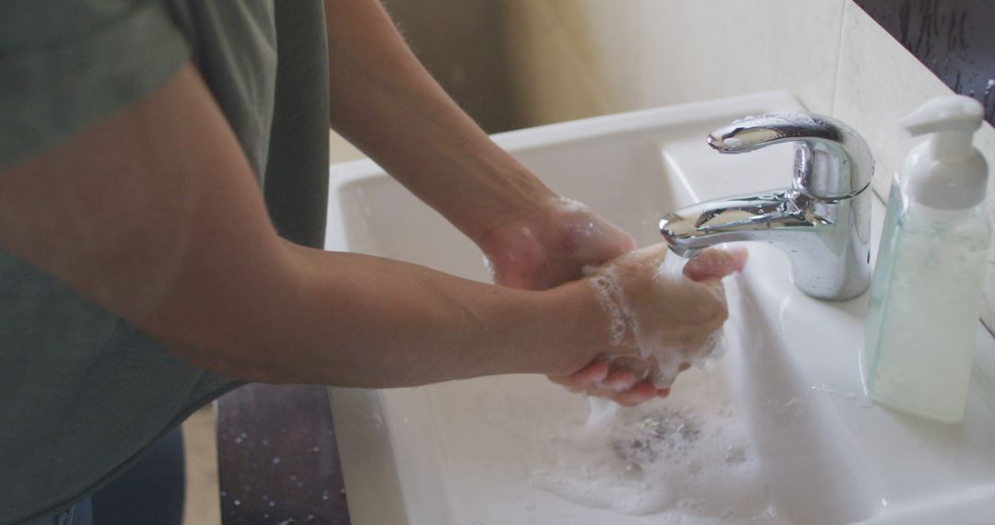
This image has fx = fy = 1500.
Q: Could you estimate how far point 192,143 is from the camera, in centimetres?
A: 69.9 cm
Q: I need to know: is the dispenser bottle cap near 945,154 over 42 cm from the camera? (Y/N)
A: Y
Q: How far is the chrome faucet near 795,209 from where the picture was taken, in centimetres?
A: 92.4 cm
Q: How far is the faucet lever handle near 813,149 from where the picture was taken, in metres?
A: 0.899 m
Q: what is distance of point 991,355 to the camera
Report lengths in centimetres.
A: 91.1 cm
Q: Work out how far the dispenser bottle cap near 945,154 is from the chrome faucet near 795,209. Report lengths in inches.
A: 5.5 in
